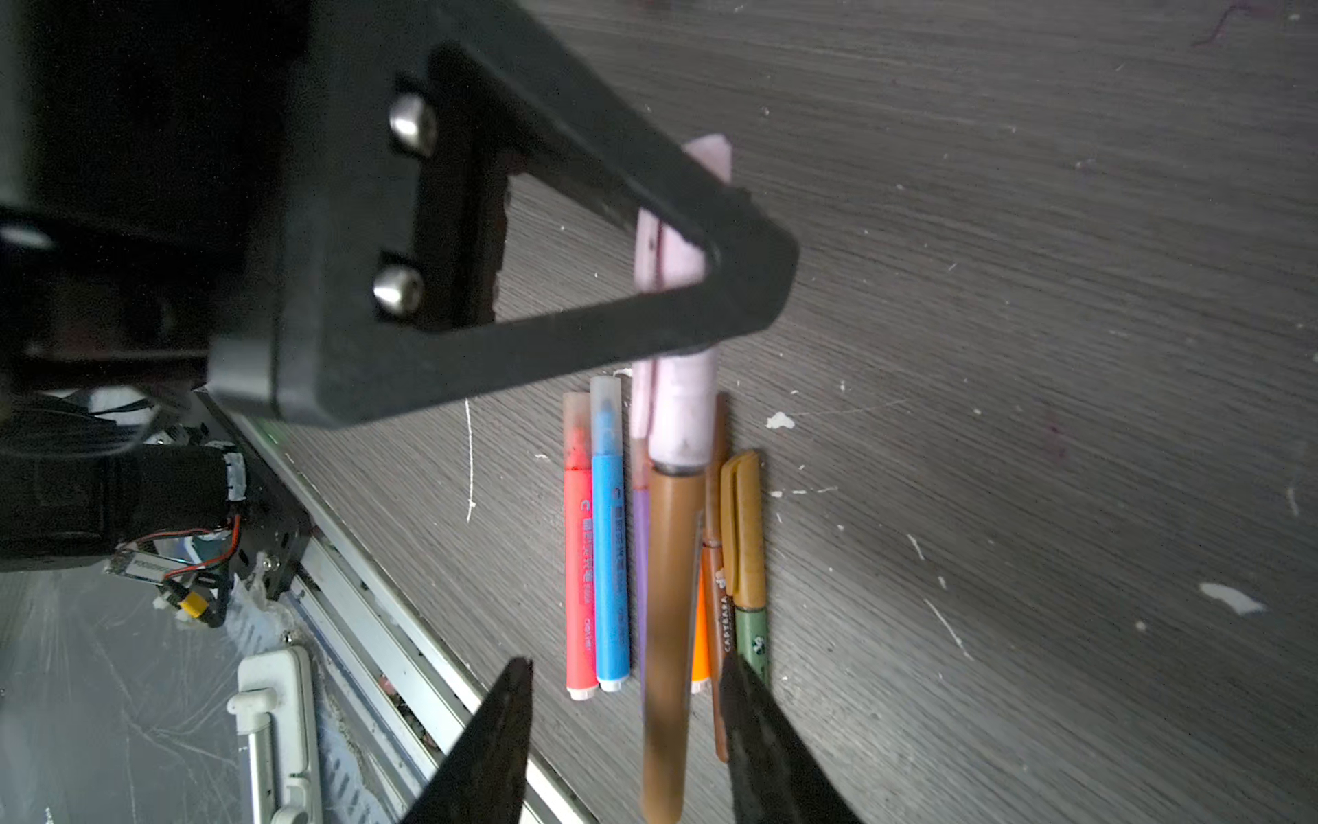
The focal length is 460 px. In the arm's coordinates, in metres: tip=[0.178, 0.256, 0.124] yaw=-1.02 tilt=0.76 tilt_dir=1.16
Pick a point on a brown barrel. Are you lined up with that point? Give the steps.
Brown barrel: at (670, 606)
Going straight down, the gripper lands at: (643, 667)
Error right in the picture ≈ 0.008 m
Error up in the picture ≈ 0.014 m
Picture right, in the arm's axes = (cos(yaw), sin(yaw)) = (cos(-1.02), sin(-1.02)) = (0.523, -0.852)
Picture up, in the arm's axes = (-sin(yaw), cos(yaw)) = (0.852, 0.523)
Move = error right × picture right + error up × picture up = 0.008 × (0.523, -0.852) + 0.014 × (0.852, 0.523) = (0.016, 0.001) m
Goal = tip + move = (0.178, 0.256) + (0.016, 0.001) = (0.194, 0.257) m
Distance to move = √(0.016² + 0.001²) = 0.016 m
Lined up (within 0.02 m)? 0.016 < 0.02, so yes
